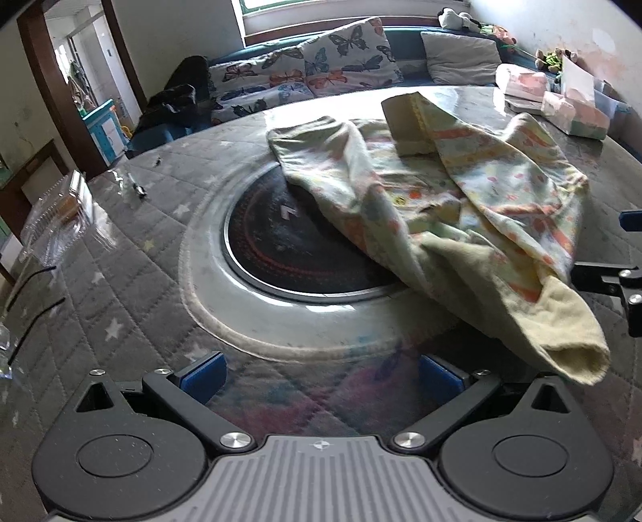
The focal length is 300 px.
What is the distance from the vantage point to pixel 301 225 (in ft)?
0.87

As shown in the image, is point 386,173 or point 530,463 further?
point 386,173

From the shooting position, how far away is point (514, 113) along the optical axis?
0.39m

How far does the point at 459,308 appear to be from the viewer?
16.1cm

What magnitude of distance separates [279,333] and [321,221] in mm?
115

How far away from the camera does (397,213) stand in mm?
188

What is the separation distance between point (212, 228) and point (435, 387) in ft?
0.83

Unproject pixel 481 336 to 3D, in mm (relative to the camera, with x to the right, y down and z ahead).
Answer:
(103, 35, 172)

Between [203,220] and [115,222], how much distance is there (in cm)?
17.3

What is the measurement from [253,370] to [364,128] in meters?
0.34

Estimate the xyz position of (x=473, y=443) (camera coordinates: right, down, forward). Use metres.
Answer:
(0.034, 0.036, 0.054)

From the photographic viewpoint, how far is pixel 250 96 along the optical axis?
56.40 inches

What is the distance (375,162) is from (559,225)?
0.21 metres

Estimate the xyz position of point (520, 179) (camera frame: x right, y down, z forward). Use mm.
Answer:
(192, -100, 231)

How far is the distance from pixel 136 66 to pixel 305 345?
90.80 inches

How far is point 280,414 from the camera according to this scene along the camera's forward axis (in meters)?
0.16

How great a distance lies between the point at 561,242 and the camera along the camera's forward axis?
7.51 inches

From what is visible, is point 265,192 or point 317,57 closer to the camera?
point 265,192

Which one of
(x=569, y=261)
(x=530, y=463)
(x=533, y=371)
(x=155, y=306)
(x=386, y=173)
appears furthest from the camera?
(x=386, y=173)

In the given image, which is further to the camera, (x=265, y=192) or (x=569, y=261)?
(x=265, y=192)

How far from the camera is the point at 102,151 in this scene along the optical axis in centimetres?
225.8

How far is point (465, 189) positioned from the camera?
0.24 meters

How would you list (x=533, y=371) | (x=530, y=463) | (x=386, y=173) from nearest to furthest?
(x=530, y=463) < (x=533, y=371) < (x=386, y=173)
